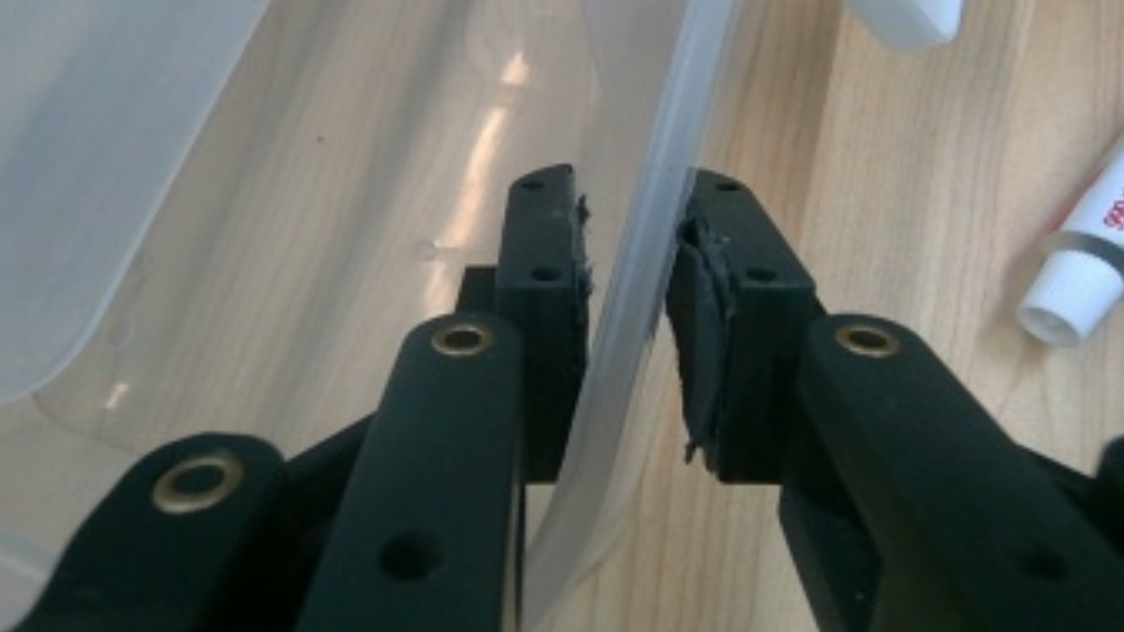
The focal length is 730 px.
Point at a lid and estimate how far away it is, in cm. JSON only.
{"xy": [1075, 289], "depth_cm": 15.1}
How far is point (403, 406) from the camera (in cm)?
6.7
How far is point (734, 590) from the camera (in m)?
0.15
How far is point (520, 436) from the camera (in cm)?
6.8
